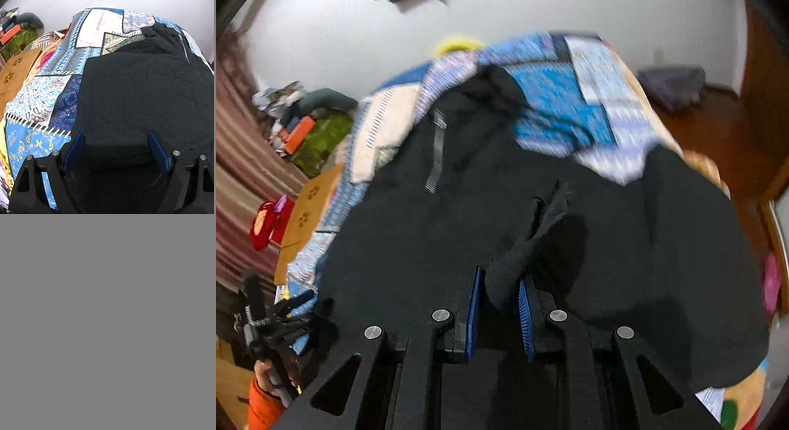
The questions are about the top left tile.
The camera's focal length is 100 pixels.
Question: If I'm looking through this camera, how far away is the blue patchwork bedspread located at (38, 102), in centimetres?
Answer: 15.1 centimetres.

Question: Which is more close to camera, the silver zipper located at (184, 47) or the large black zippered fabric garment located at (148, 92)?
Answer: The large black zippered fabric garment.

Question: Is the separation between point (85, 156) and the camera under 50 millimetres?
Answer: No.

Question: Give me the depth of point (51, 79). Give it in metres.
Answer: 0.207 metres.

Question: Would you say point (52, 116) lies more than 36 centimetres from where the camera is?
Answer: No.

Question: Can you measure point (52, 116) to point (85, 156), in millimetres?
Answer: 87 millimetres.

